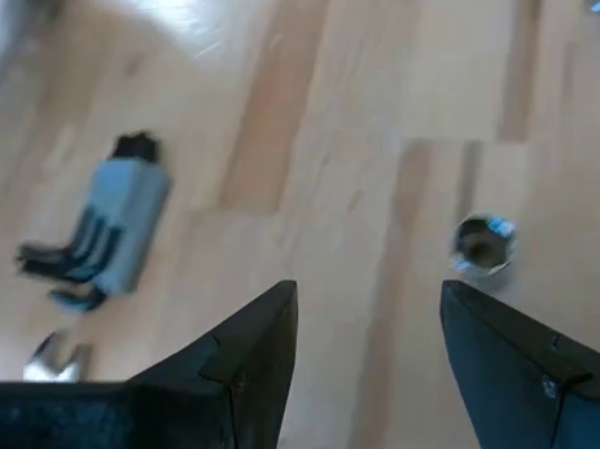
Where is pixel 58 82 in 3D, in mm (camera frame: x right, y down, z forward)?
(-142, -84, 260)

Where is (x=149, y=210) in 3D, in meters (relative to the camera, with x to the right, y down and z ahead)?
(-0.065, -0.006, 0.190)

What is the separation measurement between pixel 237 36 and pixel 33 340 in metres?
0.173

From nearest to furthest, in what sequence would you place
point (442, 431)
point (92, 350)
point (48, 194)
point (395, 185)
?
point (442, 431) < point (395, 185) < point (92, 350) < point (48, 194)

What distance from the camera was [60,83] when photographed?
25.9 cm

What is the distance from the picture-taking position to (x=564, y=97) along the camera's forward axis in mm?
132

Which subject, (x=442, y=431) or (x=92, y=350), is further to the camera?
(x=92, y=350)

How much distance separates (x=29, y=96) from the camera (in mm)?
269

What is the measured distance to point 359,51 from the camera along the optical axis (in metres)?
0.173

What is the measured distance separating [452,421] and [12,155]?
0.890 feet

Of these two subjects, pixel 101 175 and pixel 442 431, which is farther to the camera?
pixel 101 175

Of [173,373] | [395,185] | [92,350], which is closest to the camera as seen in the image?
[173,373]

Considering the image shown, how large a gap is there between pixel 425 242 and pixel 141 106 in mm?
162

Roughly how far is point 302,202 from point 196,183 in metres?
0.054

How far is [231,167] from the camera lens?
0.184 meters

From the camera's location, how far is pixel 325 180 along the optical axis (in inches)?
6.40

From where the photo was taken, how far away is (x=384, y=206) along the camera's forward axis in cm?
14.9

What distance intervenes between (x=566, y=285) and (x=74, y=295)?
0.643ft

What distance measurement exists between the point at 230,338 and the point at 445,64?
0.436 feet

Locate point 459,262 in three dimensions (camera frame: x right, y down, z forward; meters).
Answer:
(0.050, 0.012, 0.127)

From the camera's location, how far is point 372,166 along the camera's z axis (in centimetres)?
15.6

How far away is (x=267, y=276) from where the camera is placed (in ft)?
0.528
